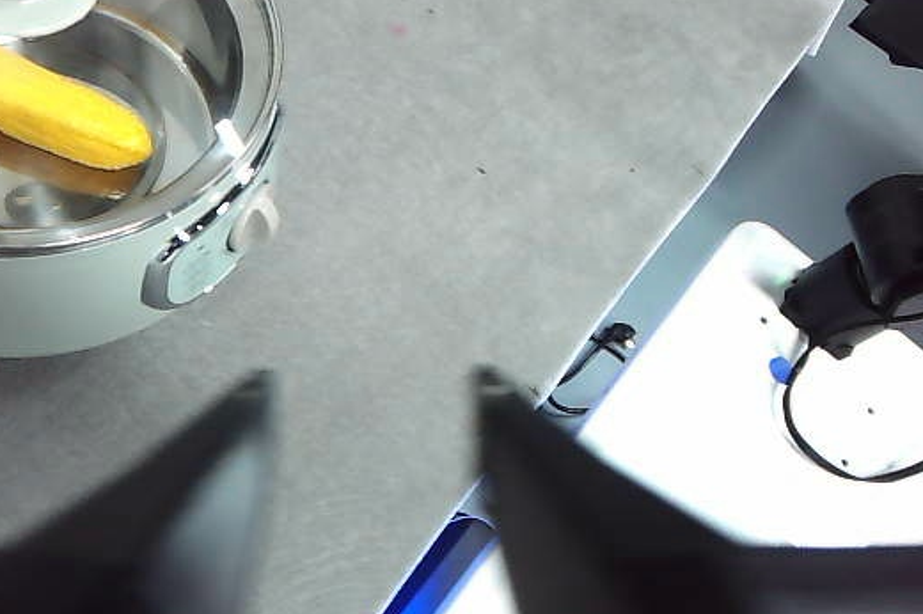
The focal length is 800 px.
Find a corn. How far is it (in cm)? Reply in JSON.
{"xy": [23, 100], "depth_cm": 40.3}
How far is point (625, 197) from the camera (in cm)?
59.0
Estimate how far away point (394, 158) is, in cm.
55.6
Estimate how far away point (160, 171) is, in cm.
45.9
